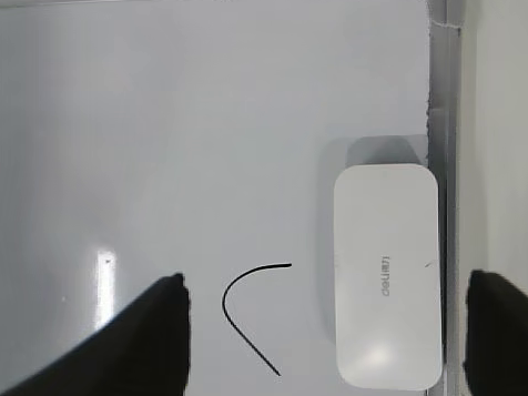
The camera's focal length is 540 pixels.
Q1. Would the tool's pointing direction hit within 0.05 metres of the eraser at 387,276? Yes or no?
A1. no

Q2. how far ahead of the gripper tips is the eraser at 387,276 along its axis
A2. The approach depth from the fingertips to the eraser at 387,276 is about 18.6 centimetres.

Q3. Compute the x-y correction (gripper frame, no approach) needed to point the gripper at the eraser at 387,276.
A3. The sideways and vertical offset from the gripper's axis to the eraser at 387,276 is 4.2 centimetres right and 11.3 centimetres down.

